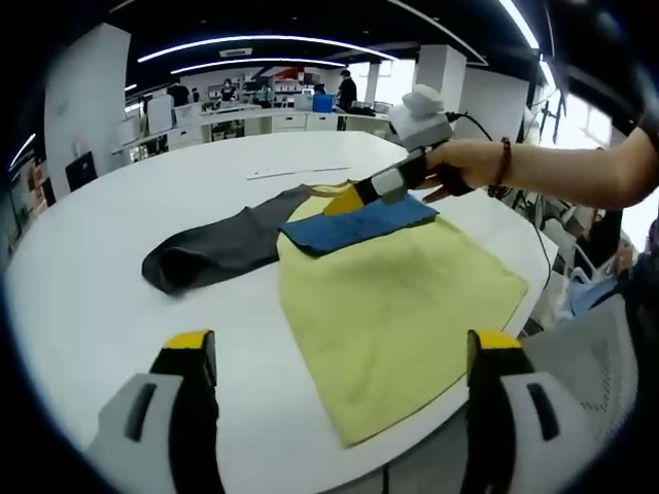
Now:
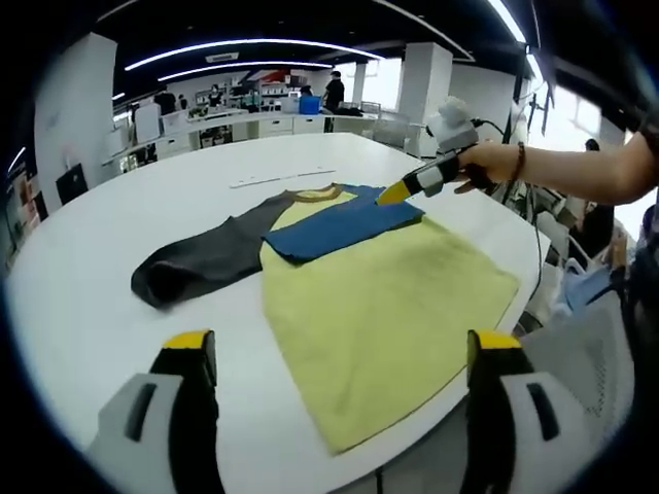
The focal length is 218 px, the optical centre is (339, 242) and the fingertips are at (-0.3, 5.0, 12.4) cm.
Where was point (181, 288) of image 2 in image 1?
[195, 274]
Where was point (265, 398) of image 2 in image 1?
[278, 389]
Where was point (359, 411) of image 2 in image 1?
[373, 402]
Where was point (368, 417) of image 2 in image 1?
[382, 409]
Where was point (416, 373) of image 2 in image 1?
[430, 366]
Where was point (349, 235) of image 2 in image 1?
[365, 230]
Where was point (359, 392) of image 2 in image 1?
[373, 384]
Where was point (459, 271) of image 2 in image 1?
[470, 270]
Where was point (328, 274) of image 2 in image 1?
[345, 267]
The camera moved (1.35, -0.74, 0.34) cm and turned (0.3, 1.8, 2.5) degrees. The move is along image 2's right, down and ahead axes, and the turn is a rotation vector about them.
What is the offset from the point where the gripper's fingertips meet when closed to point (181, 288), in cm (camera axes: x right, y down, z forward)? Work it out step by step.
Match in image 1: (195, 274)
Lens distortion: too large to triangulate
Depth by eye ≈ 21.7 cm
Right of the camera ≈ -19.9 cm
Down from the camera ≈ 5.7 cm
From the fingertips = (right, down, depth) − fingertips = (-19.9, 5.7, 21.7) − (-0.3, 5.0, 12.4) = (-19.6, 0.7, 9.3) cm
If I closed now, would that point be between the fingertips? no
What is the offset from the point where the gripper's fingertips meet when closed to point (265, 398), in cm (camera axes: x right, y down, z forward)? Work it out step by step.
Match in image 1: (278, 389)
Lens distortion: too large to triangulate
Depth by eye ≈ 14.5 cm
Right of the camera ≈ -6.5 cm
Down from the camera ≈ 13.6 cm
From the fingertips = (right, down, depth) − fingertips = (-6.5, 13.6, 14.5) − (-0.3, 5.0, 12.4) = (-6.2, 8.6, 2.1) cm
If I closed now, would that point be between the fingertips? no
